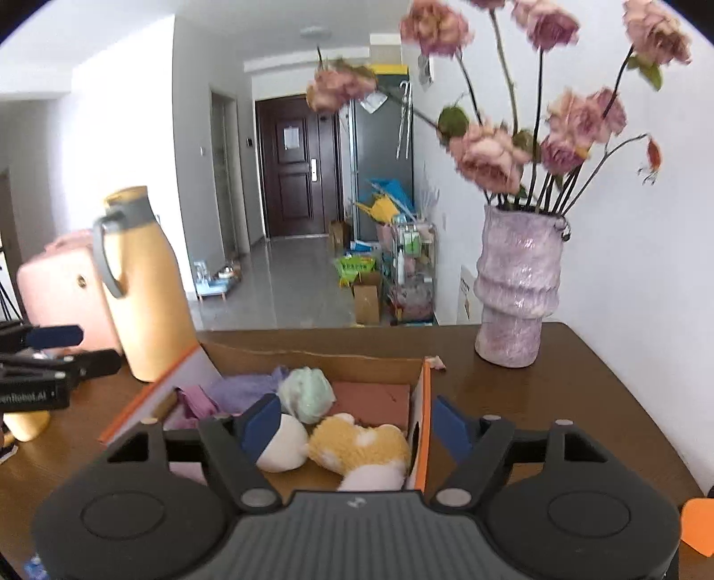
- Compare the mint plush located at (308,393) with the tall yellow jug located at (143,286): which one is closer to the camera? Tell me briefly.
- It looks like the mint plush is nearer.
- Compare the yellow-and-white plush located at (357,442) with the lilac cloth located at (250,388): which one is closer to the camera? Tell me briefly.
- It looks like the yellow-and-white plush is nearer.
- Compare the white plush located at (286,446) with the brown table located at (580,402): which one is closer to the camera? Tell me briefly.
- It looks like the white plush is nearer.
